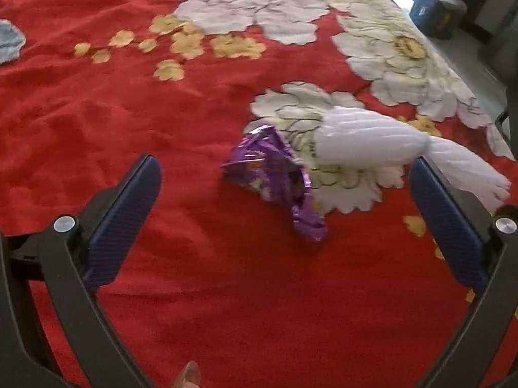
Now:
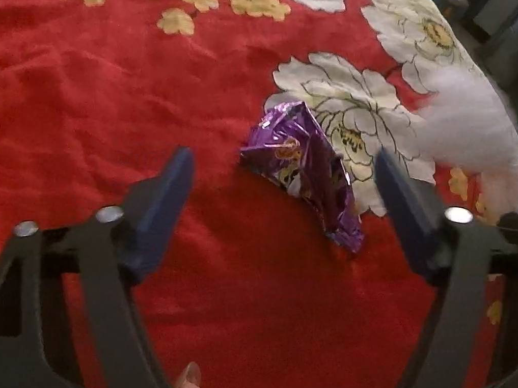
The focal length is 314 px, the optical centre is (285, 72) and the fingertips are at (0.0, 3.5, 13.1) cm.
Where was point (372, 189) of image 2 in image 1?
[337, 192]
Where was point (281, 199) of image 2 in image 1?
[258, 203]
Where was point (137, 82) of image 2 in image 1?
[141, 121]
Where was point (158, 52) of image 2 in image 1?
[155, 96]
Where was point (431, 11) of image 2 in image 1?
[404, 27]
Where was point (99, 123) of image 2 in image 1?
[114, 154]
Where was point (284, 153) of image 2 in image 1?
[256, 166]
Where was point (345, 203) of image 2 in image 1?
[304, 203]
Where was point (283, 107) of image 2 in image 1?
[257, 130]
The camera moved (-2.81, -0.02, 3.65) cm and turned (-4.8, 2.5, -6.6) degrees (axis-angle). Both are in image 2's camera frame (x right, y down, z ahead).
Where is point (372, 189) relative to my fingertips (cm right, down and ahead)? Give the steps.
Match in image 1: (337, 192)
Lens distortion: too large to triangulate
Depth by eye ≈ 14.9 cm
Right of the camera ≈ 4.5 cm
Down from the camera ≈ 6.0 cm
Offset = (right, down, depth) - fingertips = (4.5, 6.0, 14.9) - (0.0, 3.5, 13.1) = (4.5, 2.5, 1.8) cm
Between the fingers? no
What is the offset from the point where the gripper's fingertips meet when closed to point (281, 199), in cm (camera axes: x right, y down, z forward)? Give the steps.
Match in image 1: (258, 203)
Lens distortion: too large to triangulate
Depth by eye ≈ 13.0 cm
Right of the camera ≈ -0.2 cm
Down from the camera ≈ 5.6 cm
Offset = (right, down, depth) - fingertips = (-0.2, 5.6, 13.0) - (0.0, 3.5, 13.1) = (-0.2, 2.1, -0.1) cm
Between the fingers? no
